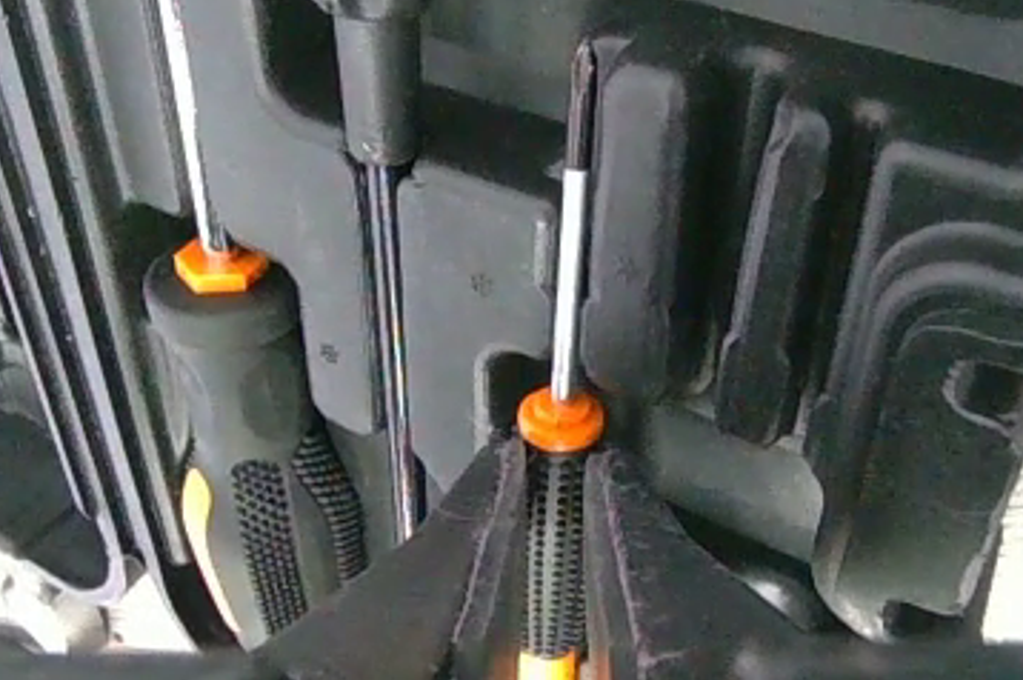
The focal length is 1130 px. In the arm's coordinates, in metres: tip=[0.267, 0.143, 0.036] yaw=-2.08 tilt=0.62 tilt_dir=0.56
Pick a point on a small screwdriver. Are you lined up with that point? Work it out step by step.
Small screwdriver: at (558, 418)
Going straight down, the gripper lands at: (553, 473)
Gap right in the picture ≈ 0.000 m
Gap up in the picture ≈ 0.009 m
Picture right, in the arm's axes = (cos(yaw), sin(yaw)) = (cos(-2.08), sin(-2.08)) = (-0.487, -0.873)
Picture up, in the arm's axes = (-sin(yaw), cos(yaw)) = (0.873, -0.487)
Move = gap right × picture right + gap up × picture up = 0.000 × (-0.487, -0.873) + 0.009 × (0.873, -0.487) = (0.008, -0.004) m
Target = tip + move = (0.267, 0.143) + (0.008, -0.004) = (0.275, 0.139) m
Length of the move = √(0.008² + (-0.004)²) = 0.009 m
Lined up (within 0.02 m)? 0.009 < 0.02, so yes
